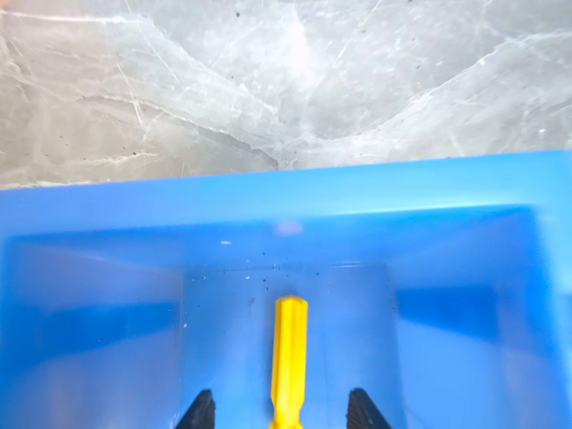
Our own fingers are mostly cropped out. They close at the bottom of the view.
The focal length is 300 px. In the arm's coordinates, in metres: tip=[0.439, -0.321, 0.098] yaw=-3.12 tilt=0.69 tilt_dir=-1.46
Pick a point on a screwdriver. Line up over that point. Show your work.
Screwdriver: pixel (291, 307)
Where the gripper would land: (290, 368)
Offset right in the image ≈ 0.001 m
Offset up in the image ≈ 0.029 m
Image right, in the arm's axes = (cos(yaw), sin(yaw)) = (cos(-3.12), sin(-3.12)) = (-1.000, -0.022)
Image up, in the arm's axes = (-sin(yaw), cos(yaw)) = (0.022, -1.000)
Move = offset right · image right + offset up · image up = 0.001 · (-1.000, -0.022) + 0.029 · (0.022, -1.000) = (0.000, -0.029) m
New position = tip + move = (0.439, -0.321) + (0.000, -0.029) = (0.439, -0.350) m
Length of the move = √(0.000² + (-0.029)²) = 0.029 m
Lined up to begin with (within 0.02 m)? 0.029 ≥ 0.02, so no
